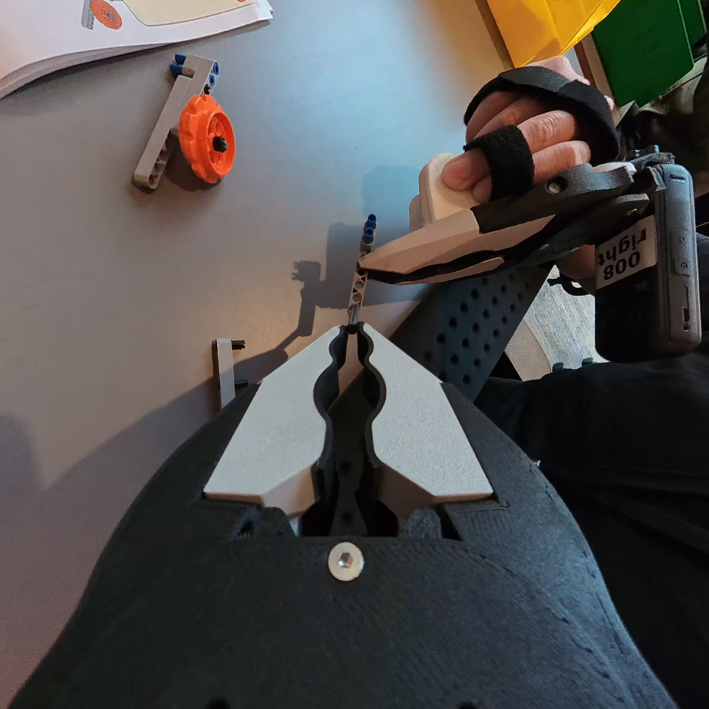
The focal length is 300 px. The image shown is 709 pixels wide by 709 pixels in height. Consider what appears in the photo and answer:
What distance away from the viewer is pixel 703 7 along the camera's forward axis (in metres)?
0.587

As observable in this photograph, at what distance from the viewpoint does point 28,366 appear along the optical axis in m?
0.135

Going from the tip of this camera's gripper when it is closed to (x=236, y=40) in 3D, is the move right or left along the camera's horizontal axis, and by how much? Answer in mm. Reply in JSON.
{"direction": "left", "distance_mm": 77}

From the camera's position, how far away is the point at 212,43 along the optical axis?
18.8 centimetres

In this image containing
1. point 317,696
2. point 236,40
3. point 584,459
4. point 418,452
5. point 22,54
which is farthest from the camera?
point 584,459

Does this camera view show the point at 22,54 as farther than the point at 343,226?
No

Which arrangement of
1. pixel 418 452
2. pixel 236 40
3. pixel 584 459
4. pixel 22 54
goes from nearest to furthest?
pixel 418 452, pixel 22 54, pixel 236 40, pixel 584 459

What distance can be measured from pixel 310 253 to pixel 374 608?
0.674 ft

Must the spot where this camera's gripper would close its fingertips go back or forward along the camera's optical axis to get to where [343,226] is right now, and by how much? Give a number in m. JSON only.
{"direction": "forward", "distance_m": 0.078}

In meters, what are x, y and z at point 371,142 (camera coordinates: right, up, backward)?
(0.014, 0.179, -0.251)

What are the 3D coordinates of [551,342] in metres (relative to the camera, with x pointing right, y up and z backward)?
(1.146, 0.068, -1.733)

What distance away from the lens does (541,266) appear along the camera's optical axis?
347mm

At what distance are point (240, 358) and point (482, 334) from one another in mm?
213

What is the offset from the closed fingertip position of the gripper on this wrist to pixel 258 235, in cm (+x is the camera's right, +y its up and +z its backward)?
(-6.3, 6.4, -4.3)

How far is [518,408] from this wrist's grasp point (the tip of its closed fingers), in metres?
0.266

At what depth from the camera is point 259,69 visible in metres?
0.203

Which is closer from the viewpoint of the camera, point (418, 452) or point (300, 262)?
point (418, 452)

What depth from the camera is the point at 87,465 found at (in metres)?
0.144

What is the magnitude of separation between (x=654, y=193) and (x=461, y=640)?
21.9 centimetres

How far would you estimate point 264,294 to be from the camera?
0.195 m

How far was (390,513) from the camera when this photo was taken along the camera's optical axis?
0.690ft

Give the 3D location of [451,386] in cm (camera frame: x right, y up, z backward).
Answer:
(3.1, -1.0, -9.5)

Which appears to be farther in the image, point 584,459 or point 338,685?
point 584,459

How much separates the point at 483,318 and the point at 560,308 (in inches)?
75.51

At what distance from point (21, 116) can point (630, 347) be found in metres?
0.335

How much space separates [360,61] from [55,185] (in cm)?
24.6

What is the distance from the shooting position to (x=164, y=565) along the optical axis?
2.10 inches
